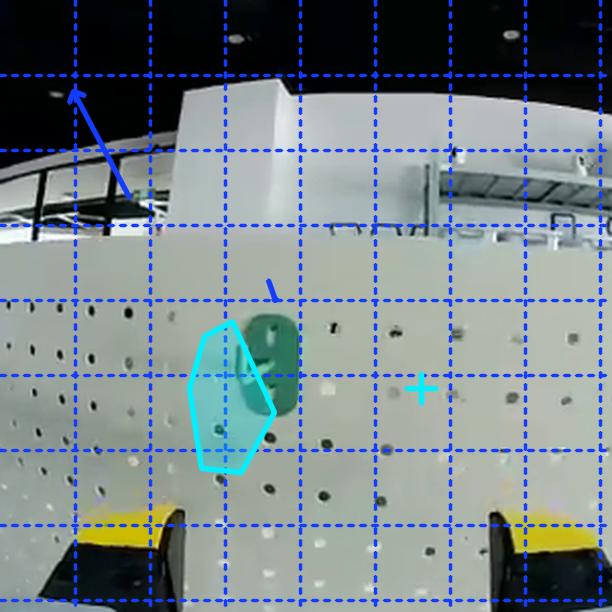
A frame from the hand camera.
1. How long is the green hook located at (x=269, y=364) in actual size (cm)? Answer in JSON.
{"answer_cm": 4.4}
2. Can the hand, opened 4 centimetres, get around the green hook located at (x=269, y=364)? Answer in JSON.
{"answer": true}
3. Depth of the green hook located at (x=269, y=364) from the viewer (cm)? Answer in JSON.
{"answer_cm": 18.2}
